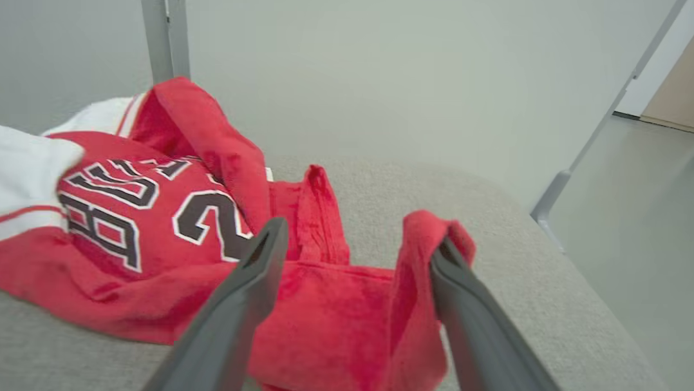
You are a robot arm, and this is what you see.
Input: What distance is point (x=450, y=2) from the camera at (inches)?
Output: 23.6 in
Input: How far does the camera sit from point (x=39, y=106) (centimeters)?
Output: 63.4 cm
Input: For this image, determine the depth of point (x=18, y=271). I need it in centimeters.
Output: 16.4 cm
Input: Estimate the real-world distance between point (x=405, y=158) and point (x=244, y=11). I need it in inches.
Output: 18.2 in
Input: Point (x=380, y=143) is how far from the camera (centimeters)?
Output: 75.8 cm
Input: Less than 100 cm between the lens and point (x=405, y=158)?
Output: yes
